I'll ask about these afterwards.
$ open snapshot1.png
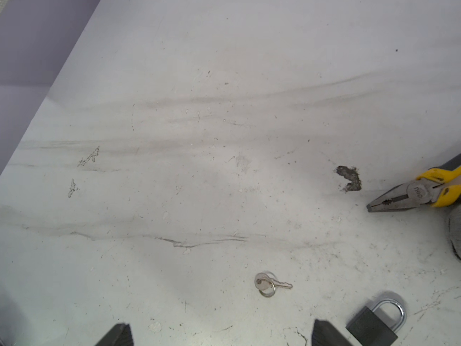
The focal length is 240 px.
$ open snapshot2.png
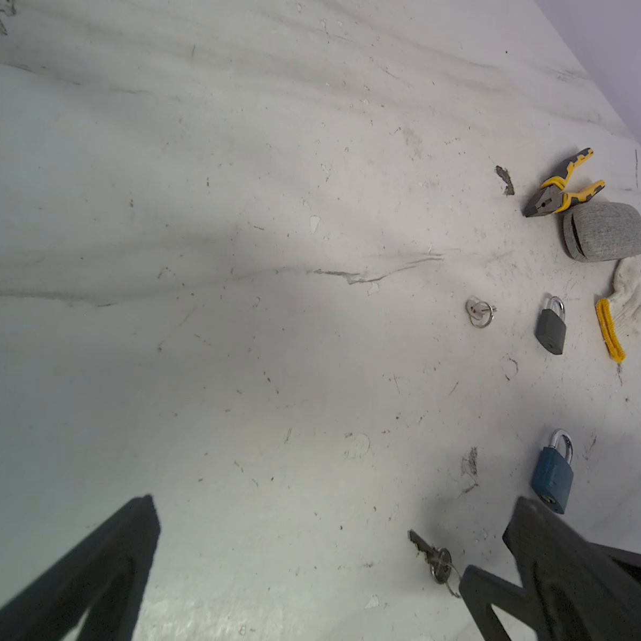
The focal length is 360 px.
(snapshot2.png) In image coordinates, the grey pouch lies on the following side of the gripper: right.
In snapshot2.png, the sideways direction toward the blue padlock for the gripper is right.
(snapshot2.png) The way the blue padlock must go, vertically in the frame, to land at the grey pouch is up.
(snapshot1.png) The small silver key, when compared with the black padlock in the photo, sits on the left.
